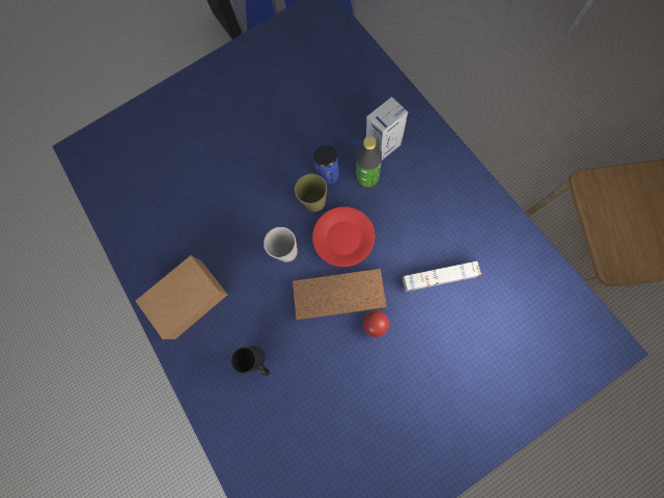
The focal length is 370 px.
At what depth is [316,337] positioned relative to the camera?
1022 mm

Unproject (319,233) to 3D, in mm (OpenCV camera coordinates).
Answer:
(-38, -44, 1080)

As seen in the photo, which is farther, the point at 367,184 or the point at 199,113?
the point at 199,113

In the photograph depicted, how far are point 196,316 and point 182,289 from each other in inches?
3.44

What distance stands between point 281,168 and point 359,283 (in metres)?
0.442

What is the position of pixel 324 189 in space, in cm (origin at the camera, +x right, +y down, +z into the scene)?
(-2.3, -17.3, 106.5)

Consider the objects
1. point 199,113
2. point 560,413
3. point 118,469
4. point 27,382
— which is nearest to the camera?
point 560,413

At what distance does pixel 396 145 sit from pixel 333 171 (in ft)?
0.745

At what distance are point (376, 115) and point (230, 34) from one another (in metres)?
1.613

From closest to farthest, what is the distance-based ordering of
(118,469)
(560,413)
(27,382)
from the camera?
(560,413) → (118,469) → (27,382)

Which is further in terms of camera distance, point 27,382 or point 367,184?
point 27,382

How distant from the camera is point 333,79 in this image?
4.013 feet

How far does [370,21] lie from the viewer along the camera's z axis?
2.152 meters

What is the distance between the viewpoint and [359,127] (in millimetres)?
1173

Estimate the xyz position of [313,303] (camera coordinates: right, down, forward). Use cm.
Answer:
(-5.1, 15.2, 102.4)

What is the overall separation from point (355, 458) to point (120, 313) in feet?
4.719

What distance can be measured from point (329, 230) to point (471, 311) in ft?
1.511

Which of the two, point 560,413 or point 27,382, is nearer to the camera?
point 560,413

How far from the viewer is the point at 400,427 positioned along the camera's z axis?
0.951m

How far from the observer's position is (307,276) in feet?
3.498

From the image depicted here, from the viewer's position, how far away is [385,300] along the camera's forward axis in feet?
3.324

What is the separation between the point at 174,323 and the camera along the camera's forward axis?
987 millimetres

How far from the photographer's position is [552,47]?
202.5cm
